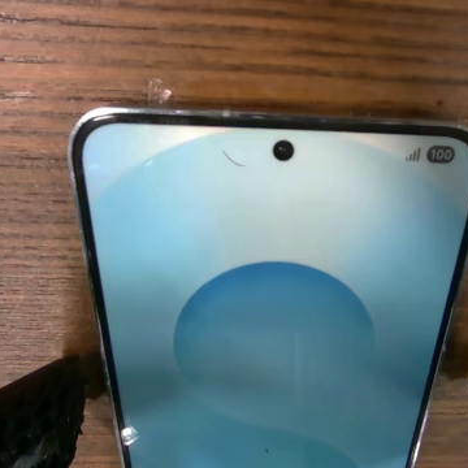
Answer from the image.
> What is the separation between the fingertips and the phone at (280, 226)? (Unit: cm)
3.9 centimetres
